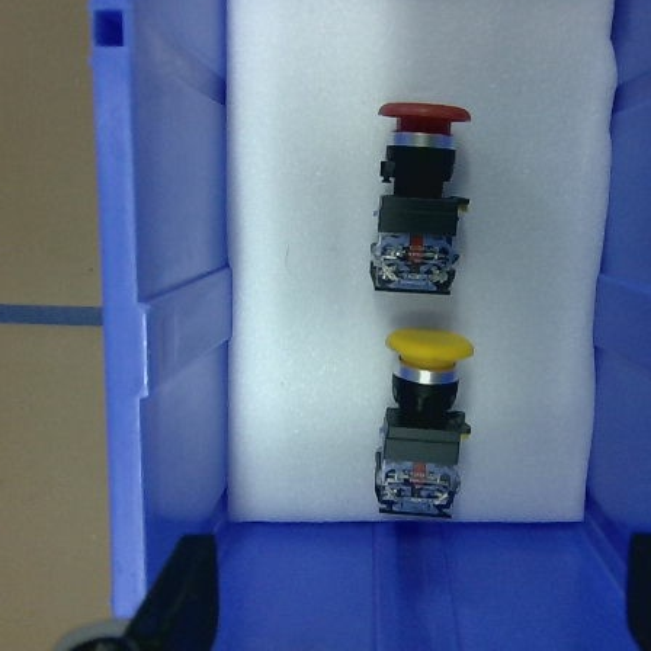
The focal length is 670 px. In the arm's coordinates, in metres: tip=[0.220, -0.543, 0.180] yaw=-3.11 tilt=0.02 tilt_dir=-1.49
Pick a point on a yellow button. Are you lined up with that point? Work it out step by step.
Yellow button: pixel (423, 419)
Where the gripper would land: (407, 410)
Gap right in the image ≈ 0.007 m
Gap up in the image ≈ -0.004 m
Image right, in the arm's axes = (cos(yaw), sin(yaw)) = (cos(-3.11), sin(-3.11)) = (-1.000, -0.032)
Image up, in the arm's axes = (-sin(yaw), cos(yaw)) = (0.032, -1.000)
Move = gap right × image right + gap up × image up = 0.007 × (-1.000, -0.032) + (-0.004) × (0.032, -1.000) = (-0.007, 0.004) m
Target = tip + move = (0.220, -0.543) + (-0.007, 0.004) = (0.213, -0.539) m
Distance to move = √((-0.007)² + 0.004²) = 0.008 m
Lined up (within 0.02 m)? 0.008 < 0.02, so yes
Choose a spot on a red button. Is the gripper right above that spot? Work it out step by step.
Red button: pixel (416, 193)
Where the gripper would land: (407, 410)
Gap right in the image ≈ 0.005 m
Gap up in the image ≈ 0.091 m
Image right, in the arm's axes = (cos(yaw), sin(yaw)) = (cos(-3.11), sin(-3.11)) = (-1.000, -0.032)
Image up, in the arm's axes = (-sin(yaw), cos(yaw)) = (0.032, -1.000)
Move = gap right × image right + gap up × image up = 0.005 × (-1.000, -0.032) + 0.091 × (0.032, -1.000) = (-0.002, -0.091) m
Target = tip + move = (0.220, -0.543) + (-0.002, -0.091) = (0.218, -0.634) m
Distance to move = √((-0.002)² + (-0.091)²) = 0.091 m
Lined up (within 0.02 m)? 0.091 ≥ 0.02, so no
